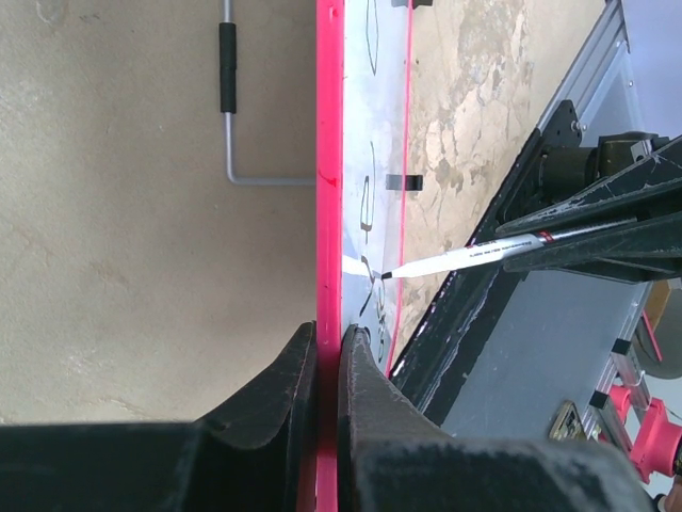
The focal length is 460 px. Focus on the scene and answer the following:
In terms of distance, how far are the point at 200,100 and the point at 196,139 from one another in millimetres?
23

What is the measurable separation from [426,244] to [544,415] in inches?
16.03

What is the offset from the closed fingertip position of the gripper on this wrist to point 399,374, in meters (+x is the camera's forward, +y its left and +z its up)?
(0.299, -0.060, -0.091)

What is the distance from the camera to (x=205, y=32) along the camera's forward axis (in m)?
0.28

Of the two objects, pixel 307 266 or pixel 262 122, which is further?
pixel 307 266

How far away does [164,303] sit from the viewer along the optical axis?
0.29 metres

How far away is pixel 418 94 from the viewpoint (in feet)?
1.34

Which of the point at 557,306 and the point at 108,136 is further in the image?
the point at 557,306

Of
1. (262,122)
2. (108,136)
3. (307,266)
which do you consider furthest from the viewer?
(307,266)

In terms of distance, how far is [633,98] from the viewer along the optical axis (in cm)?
71.6

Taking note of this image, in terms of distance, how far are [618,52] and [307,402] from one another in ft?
2.54

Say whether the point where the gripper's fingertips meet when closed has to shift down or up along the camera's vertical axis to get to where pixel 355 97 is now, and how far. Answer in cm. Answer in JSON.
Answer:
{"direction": "up", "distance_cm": 7.0}

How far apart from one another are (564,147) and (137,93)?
48.1 cm

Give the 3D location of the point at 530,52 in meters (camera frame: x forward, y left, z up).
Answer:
(0.514, -0.216, 0.232)

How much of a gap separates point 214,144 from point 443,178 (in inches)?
9.42

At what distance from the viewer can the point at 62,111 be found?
239mm

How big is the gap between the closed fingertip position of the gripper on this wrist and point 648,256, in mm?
143

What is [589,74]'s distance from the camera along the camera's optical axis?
0.61 meters

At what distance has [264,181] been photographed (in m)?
0.32

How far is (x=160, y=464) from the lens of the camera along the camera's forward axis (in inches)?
1.29

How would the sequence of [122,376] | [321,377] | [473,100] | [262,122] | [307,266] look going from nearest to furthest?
[321,377] → [122,376] → [262,122] → [307,266] → [473,100]

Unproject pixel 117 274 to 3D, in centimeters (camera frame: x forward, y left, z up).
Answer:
(26.8, 12.9, -1.1)

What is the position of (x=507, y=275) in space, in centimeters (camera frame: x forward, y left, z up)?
(54.4, -20.1, -2.4)

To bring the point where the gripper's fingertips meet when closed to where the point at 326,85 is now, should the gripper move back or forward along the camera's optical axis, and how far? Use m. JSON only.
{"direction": "back", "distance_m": 0.039}

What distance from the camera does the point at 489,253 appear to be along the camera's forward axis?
22.0 cm

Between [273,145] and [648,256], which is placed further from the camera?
[273,145]

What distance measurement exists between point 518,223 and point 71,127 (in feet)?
0.77
